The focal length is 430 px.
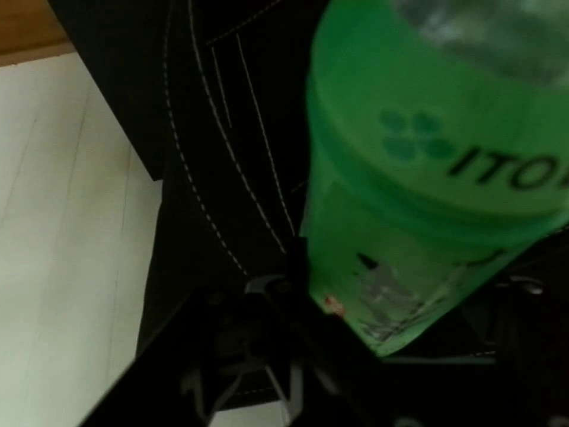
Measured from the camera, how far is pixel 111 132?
66.9cm

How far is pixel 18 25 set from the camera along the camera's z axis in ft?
2.64

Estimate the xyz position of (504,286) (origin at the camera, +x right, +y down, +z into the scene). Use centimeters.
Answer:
(6.5, 2.1, 12.6)

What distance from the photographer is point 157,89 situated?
0.46 m

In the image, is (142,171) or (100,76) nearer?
(100,76)

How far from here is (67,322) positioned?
483mm

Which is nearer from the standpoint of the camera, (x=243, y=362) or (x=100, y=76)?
(x=243, y=362)

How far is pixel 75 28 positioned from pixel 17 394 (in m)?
0.36

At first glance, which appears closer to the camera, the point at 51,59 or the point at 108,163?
the point at 108,163

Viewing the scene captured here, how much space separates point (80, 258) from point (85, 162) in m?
0.17

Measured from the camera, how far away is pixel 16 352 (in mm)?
469

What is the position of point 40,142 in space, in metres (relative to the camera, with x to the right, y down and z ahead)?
(-0.372, -0.109, 0.677)

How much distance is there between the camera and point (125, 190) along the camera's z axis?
59.2cm

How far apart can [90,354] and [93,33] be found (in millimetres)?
317

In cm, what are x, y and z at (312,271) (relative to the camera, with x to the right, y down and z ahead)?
(0.9, 1.8, 13.6)

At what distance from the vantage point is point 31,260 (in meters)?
0.54

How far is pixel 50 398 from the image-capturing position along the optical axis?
43.6 centimetres

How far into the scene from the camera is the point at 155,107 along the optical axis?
18.75 inches

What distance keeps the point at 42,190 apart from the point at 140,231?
0.18 m

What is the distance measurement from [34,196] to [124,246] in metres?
0.18

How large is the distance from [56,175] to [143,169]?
0.428ft

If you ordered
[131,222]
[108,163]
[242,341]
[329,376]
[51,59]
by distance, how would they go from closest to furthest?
[329,376] < [242,341] < [131,222] < [108,163] < [51,59]

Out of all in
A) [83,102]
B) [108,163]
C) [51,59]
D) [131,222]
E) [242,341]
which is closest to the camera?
[242,341]
